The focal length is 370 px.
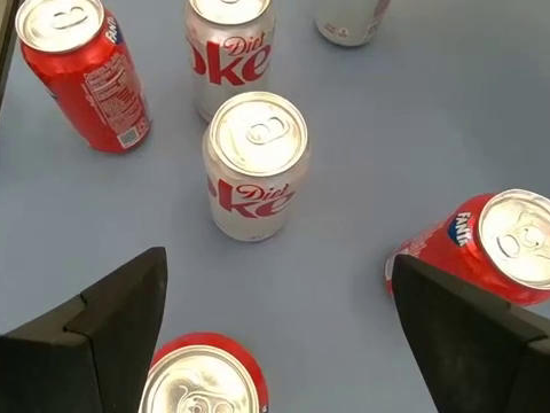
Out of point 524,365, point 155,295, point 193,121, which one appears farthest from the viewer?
point 193,121

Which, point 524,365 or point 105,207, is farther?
point 105,207

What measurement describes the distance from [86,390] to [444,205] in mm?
334

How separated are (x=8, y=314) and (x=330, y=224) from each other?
0.266 meters

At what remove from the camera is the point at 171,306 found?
0.931 feet

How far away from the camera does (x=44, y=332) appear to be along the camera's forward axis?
0.056m

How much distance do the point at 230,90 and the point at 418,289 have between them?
23.0 centimetres

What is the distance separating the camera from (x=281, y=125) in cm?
21.1

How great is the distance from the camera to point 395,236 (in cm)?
32.3

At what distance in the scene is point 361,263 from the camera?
31.2 cm

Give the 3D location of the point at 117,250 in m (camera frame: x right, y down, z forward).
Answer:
(-0.129, 0.036, 0.295)

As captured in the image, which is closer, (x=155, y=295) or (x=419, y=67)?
(x=155, y=295)

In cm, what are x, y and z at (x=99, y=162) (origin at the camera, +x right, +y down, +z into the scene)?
(-15.7, -3.9, 32.1)

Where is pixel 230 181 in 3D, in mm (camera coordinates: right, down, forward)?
(-25, -14, 206)

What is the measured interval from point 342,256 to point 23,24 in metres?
0.279

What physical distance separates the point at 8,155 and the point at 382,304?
1.139 feet

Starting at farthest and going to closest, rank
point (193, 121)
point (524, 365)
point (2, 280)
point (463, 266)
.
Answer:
point (193, 121)
point (2, 280)
point (463, 266)
point (524, 365)

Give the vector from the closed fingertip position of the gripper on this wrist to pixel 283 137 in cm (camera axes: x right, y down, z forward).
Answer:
(0.1, -5.8, 10.0)

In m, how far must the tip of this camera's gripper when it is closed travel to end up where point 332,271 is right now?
0.205

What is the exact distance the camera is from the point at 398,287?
0.341 feet

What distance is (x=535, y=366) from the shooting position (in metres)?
0.063

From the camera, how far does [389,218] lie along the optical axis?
329 millimetres

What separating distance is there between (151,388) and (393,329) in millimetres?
200

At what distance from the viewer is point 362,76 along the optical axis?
38.5cm

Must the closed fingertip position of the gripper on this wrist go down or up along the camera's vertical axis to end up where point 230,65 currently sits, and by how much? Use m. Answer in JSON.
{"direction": "up", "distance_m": 0.118}

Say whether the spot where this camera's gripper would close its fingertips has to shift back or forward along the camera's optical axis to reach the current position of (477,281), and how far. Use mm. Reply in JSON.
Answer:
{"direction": "forward", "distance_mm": 95}

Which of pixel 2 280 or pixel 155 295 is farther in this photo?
pixel 2 280
